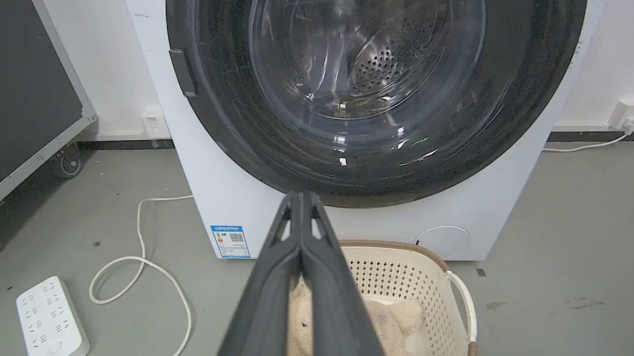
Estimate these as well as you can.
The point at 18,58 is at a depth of 79.9 centimetres.
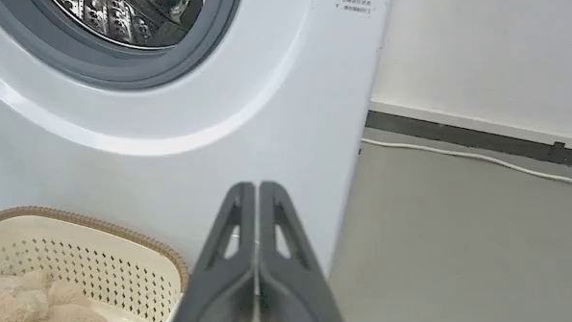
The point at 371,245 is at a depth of 81.8 centimetres.
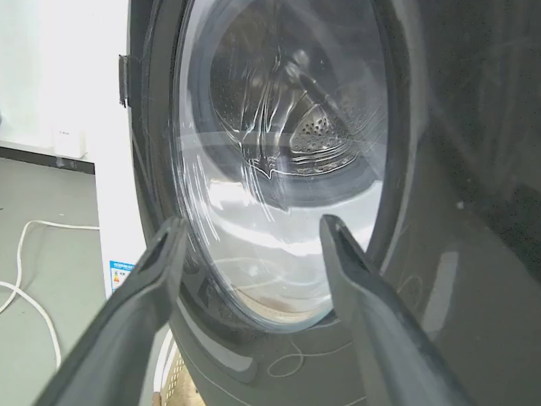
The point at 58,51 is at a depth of 95.9 centimetres.
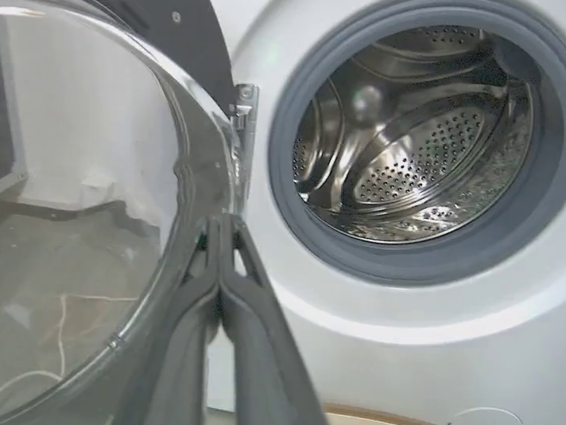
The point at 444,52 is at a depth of 74.3 centimetres.
